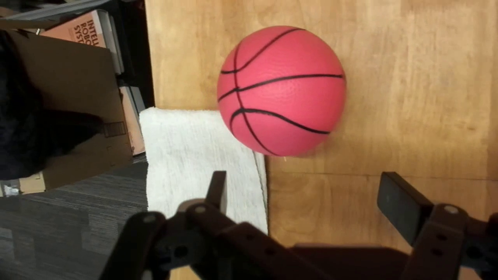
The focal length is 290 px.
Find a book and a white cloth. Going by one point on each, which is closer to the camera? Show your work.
Book: at (130, 110), depth ≈ 81.5 cm
White cloth: at (192, 147), depth ≈ 36.5 cm
Comparison: 36.5 < 81.5
Closer to the camera: white cloth
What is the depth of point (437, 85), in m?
0.279
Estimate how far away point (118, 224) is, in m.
1.614
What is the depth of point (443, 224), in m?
0.099
